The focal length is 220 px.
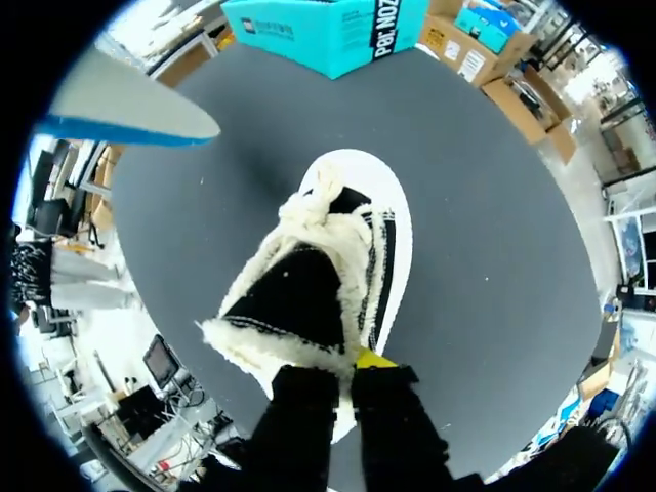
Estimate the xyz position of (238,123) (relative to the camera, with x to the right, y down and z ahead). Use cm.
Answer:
(-15.6, -20.7, 24.5)

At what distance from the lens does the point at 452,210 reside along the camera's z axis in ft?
0.764

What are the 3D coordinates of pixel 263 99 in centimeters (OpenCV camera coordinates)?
(-12.1, -25.0, 24.6)

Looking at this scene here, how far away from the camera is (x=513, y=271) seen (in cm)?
22.8

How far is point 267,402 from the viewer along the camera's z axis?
0.231 m

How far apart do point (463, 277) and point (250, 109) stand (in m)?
0.382

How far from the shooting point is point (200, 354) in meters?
0.236

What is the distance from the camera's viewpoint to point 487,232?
23.1cm

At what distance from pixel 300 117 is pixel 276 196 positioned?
12.2cm

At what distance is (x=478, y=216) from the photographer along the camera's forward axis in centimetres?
23.2

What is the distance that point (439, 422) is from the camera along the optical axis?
223 mm

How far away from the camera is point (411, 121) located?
238 mm

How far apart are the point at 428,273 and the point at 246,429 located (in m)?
0.348

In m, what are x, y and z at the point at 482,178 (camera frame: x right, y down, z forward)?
(0.191, -0.114, 0.234)

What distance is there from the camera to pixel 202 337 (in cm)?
23.7

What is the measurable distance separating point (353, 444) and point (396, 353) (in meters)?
0.161

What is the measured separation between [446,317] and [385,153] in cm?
21.1

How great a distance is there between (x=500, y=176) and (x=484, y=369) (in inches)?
10.88
